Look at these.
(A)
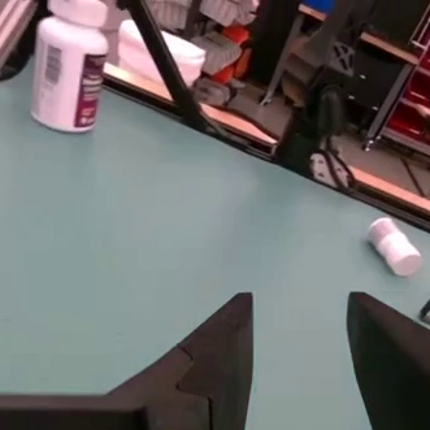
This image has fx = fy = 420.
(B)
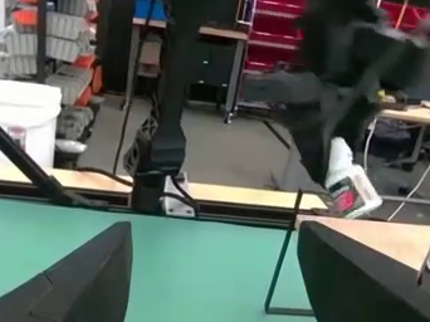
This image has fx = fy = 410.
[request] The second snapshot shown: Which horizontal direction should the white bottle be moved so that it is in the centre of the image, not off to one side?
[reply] left
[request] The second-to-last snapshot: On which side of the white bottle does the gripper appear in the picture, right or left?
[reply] right
